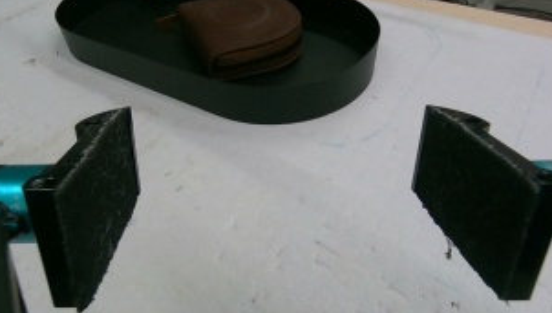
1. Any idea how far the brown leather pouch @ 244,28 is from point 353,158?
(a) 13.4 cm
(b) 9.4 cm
a
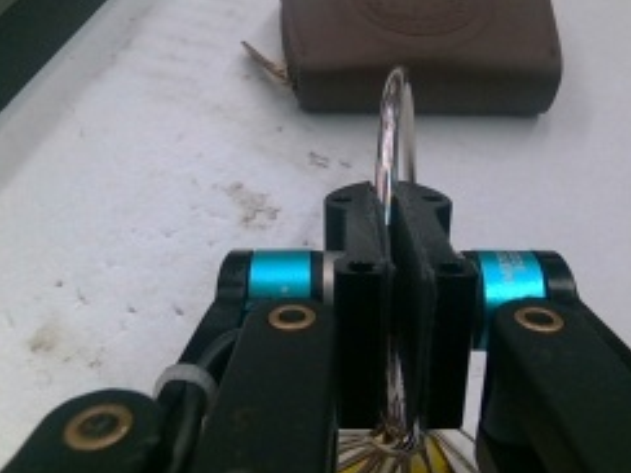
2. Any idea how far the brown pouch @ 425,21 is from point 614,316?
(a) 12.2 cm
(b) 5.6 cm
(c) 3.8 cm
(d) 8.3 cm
a
